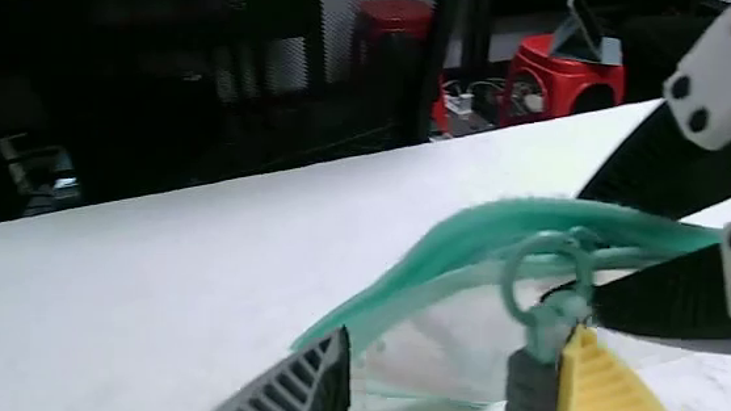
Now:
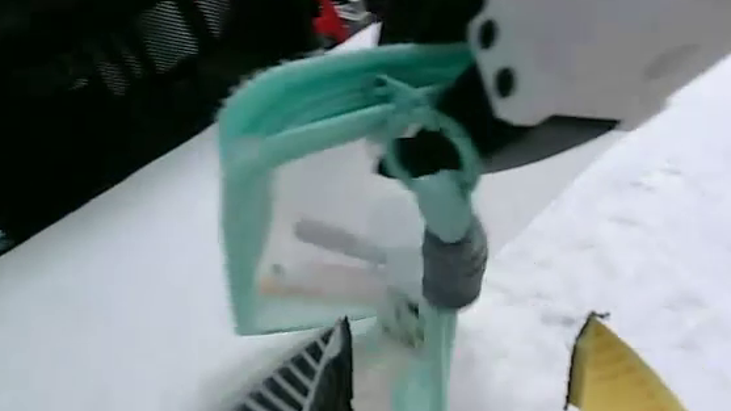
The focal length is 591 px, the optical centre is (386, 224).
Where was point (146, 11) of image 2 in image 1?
[279, 40]
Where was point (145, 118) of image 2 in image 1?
[238, 131]
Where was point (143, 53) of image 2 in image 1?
[261, 73]
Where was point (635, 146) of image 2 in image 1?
hidden
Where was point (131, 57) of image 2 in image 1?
[250, 74]
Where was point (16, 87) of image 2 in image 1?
[141, 63]
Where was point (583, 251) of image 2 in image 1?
out of view
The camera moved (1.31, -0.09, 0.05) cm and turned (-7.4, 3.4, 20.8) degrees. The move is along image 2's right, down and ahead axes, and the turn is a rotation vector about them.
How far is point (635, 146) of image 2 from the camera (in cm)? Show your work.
In image 1: hidden, so can't triangulate
Estimated depth ≈ 40.2 cm
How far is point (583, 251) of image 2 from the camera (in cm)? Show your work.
In image 1: out of view, so can't triangulate
Estimated depth ≈ 35.2 cm
